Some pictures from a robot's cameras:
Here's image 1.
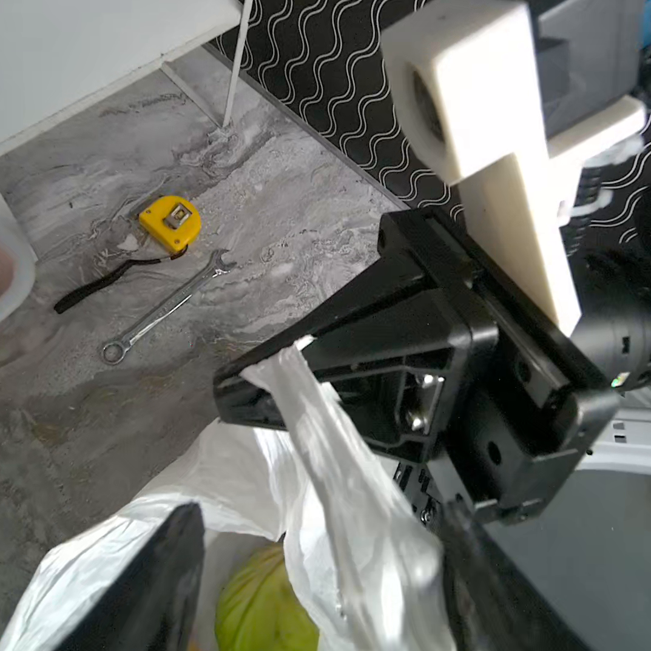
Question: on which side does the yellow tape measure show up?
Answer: Left.

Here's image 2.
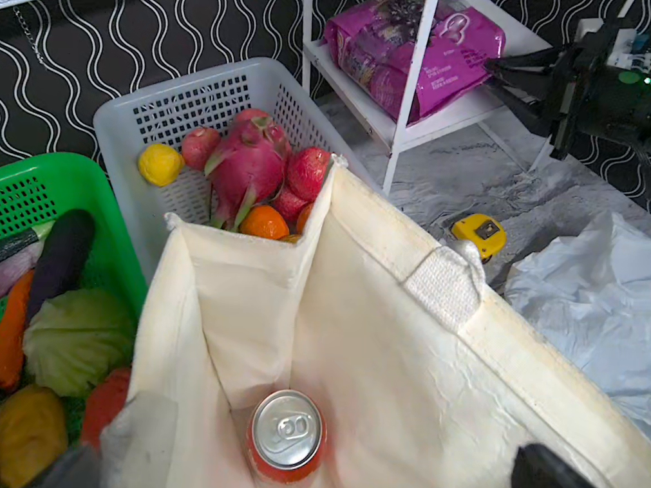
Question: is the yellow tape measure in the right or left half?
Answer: Right.

